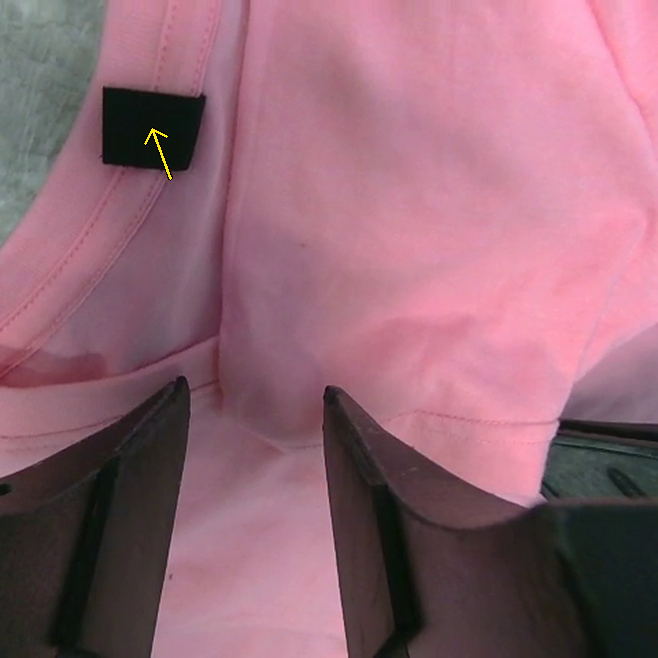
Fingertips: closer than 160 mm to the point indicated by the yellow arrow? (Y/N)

Y

